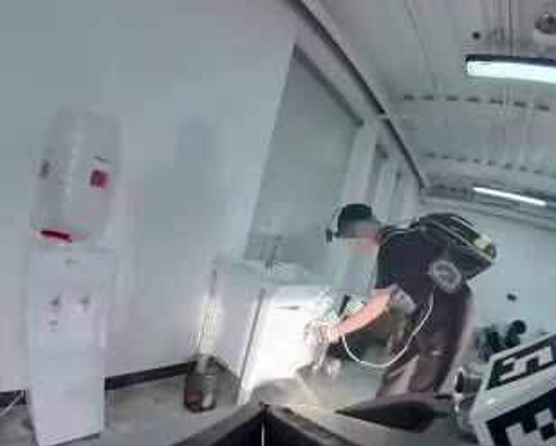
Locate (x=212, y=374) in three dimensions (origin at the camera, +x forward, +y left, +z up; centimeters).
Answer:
(135.9, 37.1, -85.5)

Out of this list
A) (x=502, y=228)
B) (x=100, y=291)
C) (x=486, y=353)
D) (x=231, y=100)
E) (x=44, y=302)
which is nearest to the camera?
(x=44, y=302)

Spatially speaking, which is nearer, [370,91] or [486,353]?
[370,91]

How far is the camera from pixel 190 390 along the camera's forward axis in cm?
129.0

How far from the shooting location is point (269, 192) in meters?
2.18

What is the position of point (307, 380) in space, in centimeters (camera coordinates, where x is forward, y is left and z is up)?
(188.1, -24.6, -120.7)

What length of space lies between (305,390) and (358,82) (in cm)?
292.2

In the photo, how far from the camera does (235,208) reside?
1736 millimetres

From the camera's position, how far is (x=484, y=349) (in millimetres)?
3643

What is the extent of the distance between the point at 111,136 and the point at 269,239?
154.3 cm

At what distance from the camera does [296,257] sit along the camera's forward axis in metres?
2.61

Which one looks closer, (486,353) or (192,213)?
(192,213)

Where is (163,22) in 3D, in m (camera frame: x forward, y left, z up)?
(1.188, 0.552, 1.035)

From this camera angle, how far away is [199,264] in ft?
5.15

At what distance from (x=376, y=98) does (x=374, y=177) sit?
122.2cm

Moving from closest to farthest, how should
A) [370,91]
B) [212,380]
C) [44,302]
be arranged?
[44,302] < [212,380] < [370,91]

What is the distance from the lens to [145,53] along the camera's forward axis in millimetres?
1154

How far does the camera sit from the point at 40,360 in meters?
0.69

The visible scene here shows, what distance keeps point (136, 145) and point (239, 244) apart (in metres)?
0.89

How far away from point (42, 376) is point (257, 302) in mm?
1049

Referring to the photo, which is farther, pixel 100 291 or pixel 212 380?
pixel 212 380

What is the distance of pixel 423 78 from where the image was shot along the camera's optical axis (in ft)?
8.44

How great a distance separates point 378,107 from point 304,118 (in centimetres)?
132.2
